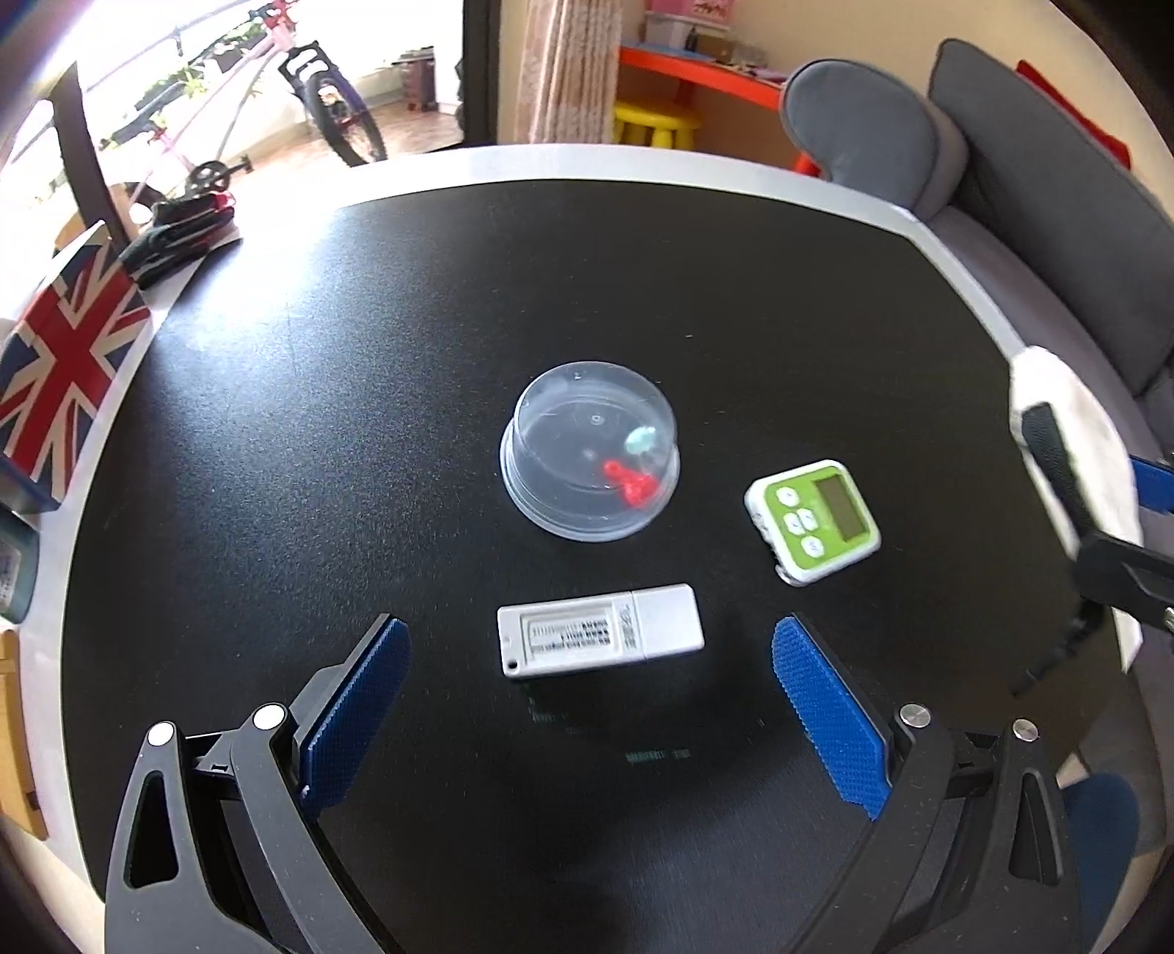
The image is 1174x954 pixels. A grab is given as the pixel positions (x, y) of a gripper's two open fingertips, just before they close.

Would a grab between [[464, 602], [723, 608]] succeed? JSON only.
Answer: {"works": true}

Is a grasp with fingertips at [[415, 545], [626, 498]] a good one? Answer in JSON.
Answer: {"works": false, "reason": "misses"}

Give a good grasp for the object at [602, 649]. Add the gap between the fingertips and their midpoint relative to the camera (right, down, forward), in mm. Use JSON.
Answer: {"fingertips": [[588, 567], [611, 706]], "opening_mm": 42, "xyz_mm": [2, 39, 127]}

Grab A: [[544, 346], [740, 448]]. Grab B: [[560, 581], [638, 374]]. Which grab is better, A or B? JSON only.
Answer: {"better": "B", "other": "slips"}

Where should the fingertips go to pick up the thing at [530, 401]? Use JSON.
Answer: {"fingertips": [[473, 443], [709, 478]]}

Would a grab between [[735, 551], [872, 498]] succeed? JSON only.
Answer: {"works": true}

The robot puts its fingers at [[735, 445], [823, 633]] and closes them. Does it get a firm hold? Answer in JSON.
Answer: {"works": true}

